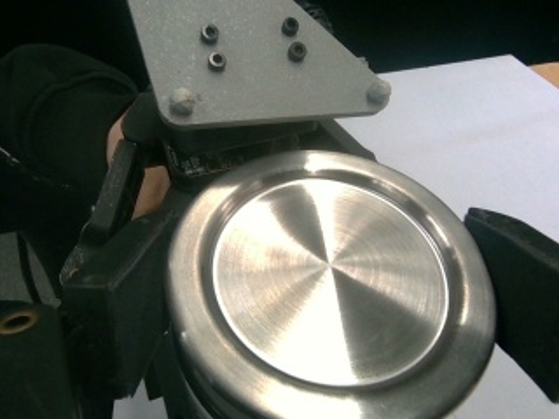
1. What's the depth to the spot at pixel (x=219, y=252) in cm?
Roughly 8.0 centimetres from the viewpoint.
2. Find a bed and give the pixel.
There isn't a bed in this view.
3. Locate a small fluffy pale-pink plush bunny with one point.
No small fluffy pale-pink plush bunny in view, so I can't say.
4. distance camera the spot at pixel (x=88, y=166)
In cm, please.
Roughly 22.3 centimetres.
